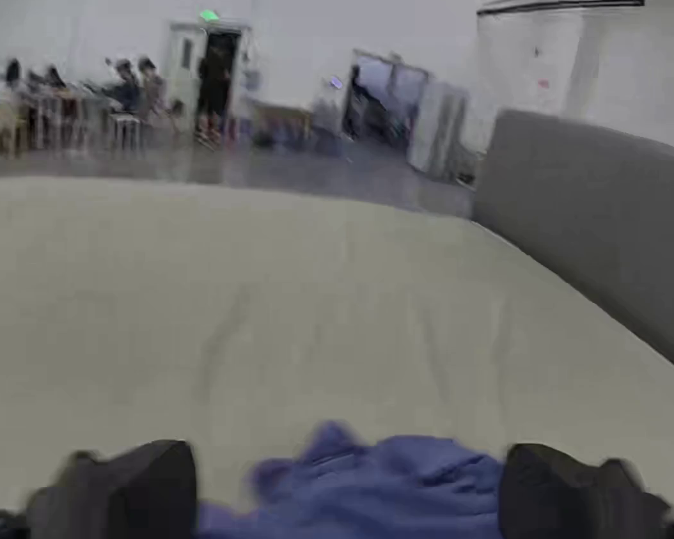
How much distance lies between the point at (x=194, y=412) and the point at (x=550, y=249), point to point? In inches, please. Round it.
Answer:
44 inches.
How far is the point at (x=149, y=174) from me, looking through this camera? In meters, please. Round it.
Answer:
3.33 meters.
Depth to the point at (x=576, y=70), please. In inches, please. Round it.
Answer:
230 inches.
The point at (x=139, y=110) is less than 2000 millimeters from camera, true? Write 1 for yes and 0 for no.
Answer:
0
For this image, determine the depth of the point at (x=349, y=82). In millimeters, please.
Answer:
6588 millimeters.
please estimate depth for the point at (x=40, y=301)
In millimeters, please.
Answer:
445 millimeters.
